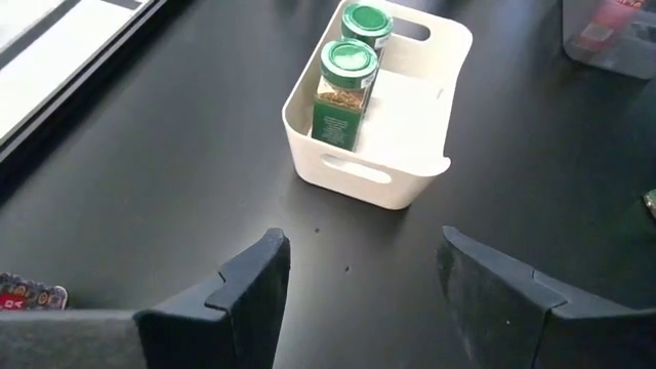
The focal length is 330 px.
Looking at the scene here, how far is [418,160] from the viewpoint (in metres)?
0.348

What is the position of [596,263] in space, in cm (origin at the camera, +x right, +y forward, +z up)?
(25.3, 31.3, -7.2)

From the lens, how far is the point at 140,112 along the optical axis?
14.00 inches

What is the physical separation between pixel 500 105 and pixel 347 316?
12.27 inches

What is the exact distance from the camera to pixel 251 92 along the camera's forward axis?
0.381 m

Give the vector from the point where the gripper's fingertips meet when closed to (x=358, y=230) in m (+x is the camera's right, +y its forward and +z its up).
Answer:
(0.015, 0.201, -0.020)

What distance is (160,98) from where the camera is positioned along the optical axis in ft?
1.201

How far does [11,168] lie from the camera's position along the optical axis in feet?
1.008

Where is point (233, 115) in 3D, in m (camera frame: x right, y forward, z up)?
(-0.107, 0.363, 0.080)

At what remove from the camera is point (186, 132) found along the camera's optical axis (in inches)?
13.68

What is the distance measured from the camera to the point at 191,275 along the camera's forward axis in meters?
0.279

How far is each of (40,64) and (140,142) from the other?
6.12 inches

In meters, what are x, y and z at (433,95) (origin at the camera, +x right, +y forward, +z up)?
(0.121, 0.394, 0.110)

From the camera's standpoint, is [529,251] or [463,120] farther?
[463,120]

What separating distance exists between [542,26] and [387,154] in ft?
1.161

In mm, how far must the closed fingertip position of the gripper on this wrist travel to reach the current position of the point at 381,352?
192

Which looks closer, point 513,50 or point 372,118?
point 372,118

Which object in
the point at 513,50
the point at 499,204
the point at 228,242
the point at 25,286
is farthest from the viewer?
the point at 513,50

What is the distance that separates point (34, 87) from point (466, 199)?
1.512ft

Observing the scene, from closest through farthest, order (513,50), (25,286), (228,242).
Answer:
(25,286), (228,242), (513,50)

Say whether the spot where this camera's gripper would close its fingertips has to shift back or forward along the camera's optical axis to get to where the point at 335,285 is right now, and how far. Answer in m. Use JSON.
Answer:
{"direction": "forward", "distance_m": 0.175}

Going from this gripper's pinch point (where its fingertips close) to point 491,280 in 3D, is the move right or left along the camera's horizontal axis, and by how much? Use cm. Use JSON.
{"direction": "right", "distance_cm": 2.6}

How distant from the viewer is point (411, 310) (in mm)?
280

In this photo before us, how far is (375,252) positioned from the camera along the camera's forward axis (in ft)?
0.988

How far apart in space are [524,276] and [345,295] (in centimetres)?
22.5

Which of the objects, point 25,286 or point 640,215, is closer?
point 25,286

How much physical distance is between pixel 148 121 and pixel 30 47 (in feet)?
0.566
